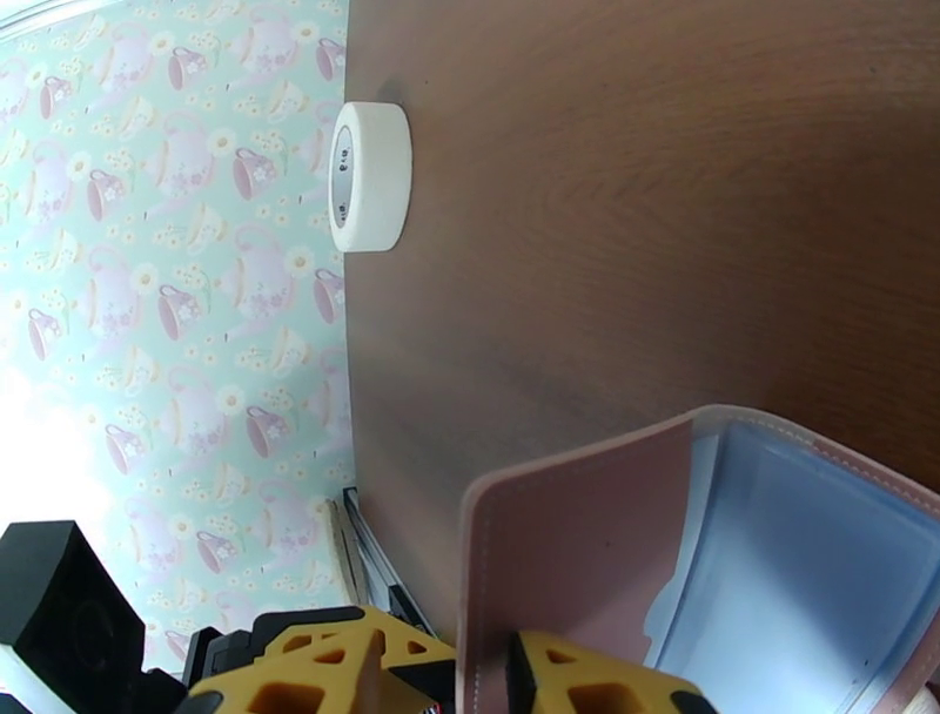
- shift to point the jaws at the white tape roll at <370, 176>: left: 0.06 m, up: 0.07 m
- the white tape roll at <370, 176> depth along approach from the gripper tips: 0.26 m
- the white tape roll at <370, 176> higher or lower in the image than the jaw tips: higher
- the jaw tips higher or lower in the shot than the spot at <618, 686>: higher
